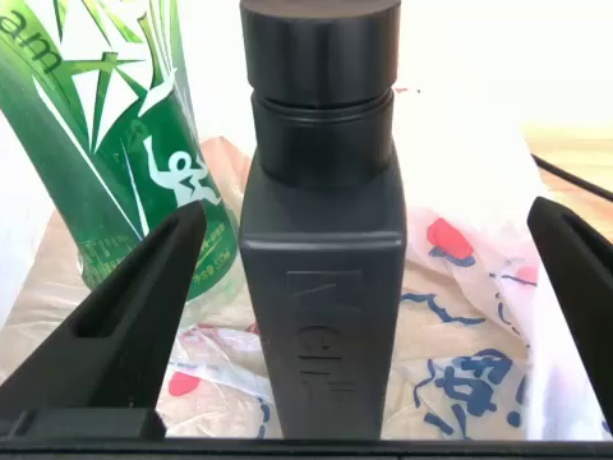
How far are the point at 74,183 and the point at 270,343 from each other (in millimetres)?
87

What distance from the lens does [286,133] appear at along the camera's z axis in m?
0.088

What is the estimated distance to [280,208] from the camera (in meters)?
0.091

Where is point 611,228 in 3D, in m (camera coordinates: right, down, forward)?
(0.173, -0.001, 0.224)

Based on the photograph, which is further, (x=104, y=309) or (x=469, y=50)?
(x=469, y=50)

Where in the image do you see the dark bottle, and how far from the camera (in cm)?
(321, 267), 8.8 cm

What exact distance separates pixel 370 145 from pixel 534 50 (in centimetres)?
36.3

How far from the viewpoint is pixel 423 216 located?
0.210 metres

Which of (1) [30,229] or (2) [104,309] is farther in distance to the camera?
(1) [30,229]

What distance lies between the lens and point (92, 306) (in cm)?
8.2

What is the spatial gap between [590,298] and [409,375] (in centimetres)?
9.3

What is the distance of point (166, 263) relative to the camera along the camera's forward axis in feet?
0.314

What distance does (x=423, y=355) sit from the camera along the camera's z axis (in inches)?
6.84

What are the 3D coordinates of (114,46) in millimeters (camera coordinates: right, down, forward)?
(-54, -52, 122)

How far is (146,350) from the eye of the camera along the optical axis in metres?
0.084

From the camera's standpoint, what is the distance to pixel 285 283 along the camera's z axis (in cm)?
9.1

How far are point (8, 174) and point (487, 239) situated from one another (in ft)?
0.665

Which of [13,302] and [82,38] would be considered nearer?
[82,38]
